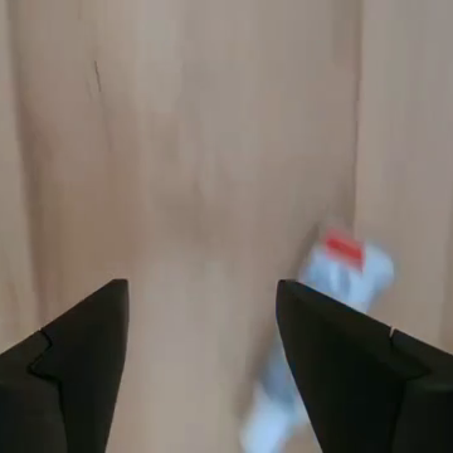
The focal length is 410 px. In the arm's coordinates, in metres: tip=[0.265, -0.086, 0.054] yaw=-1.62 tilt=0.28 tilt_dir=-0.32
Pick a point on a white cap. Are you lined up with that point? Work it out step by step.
White cap: at (272, 422)
Where the gripper would land: (181, 262)
Error right in the picture ≈ 0.037 m
Error up in the picture ≈ -0.066 m
Picture right, in the arm's axes = (cos(yaw), sin(yaw)) = (cos(-1.62), sin(-1.62)) = (-0.049, -0.999)
Picture up, in the arm's axes = (-sin(yaw), cos(yaw)) = (0.999, -0.049)
Move = error right * picture right + error up * picture up = 0.037 * (-0.049, -0.999) + (-0.066) * (0.999, -0.049) = (-0.068, -0.034) m
Goal = tip + move = (0.265, -0.086) + (-0.068, -0.034) = (0.197, -0.120) m
Length of the move = sqrt((-0.068)^2 + (-0.034)^2) = 0.076 m
Lined up (within 0.02 m)? 0.076 >= 0.02, so no
